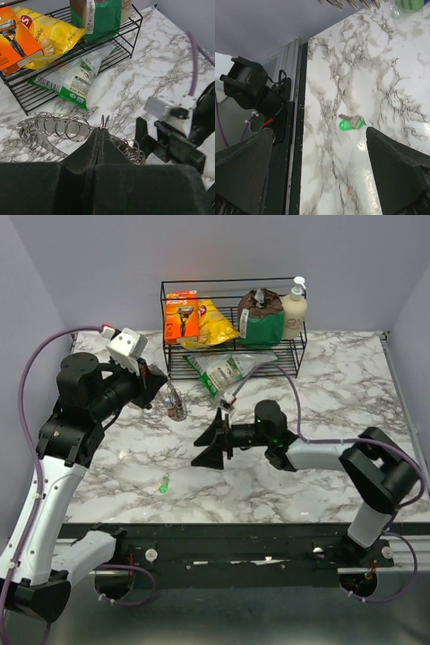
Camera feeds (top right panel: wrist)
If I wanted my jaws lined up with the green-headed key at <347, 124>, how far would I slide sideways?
Right: 4.8 cm

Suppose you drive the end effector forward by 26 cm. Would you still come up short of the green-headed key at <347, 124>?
No

